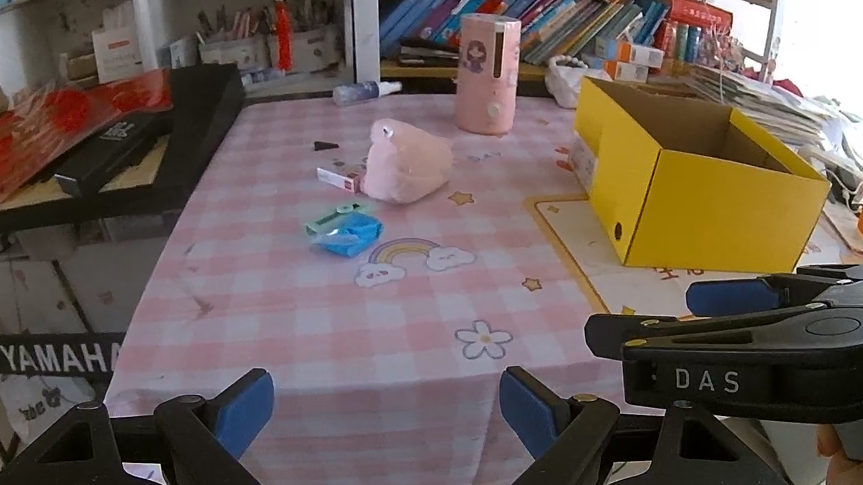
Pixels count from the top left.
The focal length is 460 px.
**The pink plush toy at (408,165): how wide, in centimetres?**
The pink plush toy at (408,165): about 8.3 centimetres.

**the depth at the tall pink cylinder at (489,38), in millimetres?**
Its depth is about 527 millimetres.

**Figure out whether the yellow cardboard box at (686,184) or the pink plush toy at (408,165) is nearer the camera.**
The yellow cardboard box is nearer the lens.

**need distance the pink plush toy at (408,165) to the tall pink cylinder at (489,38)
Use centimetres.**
It comes to 25.5 centimetres.

